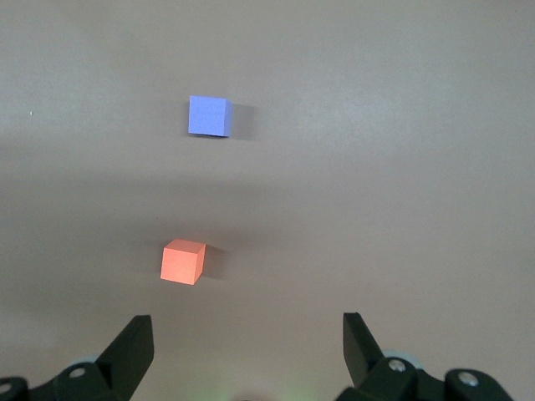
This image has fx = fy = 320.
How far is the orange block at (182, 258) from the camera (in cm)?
58.5
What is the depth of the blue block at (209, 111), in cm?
52.4
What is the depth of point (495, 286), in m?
0.608
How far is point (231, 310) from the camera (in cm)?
65.5
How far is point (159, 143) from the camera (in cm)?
60.0
